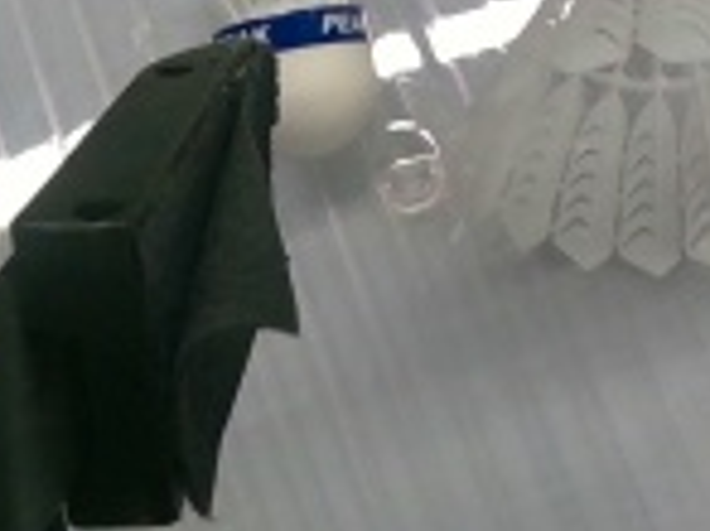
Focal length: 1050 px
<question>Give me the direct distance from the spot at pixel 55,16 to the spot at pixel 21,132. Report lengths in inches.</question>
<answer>~1.3 inches</answer>
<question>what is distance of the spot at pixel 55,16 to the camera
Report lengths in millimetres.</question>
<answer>~275 millimetres</answer>
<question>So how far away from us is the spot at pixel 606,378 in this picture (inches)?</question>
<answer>~9.4 inches</answer>
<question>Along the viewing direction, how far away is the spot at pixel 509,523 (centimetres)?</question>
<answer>~23.4 centimetres</answer>
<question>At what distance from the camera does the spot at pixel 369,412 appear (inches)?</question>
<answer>~9.7 inches</answer>
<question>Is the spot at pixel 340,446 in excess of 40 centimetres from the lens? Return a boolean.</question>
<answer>false</answer>
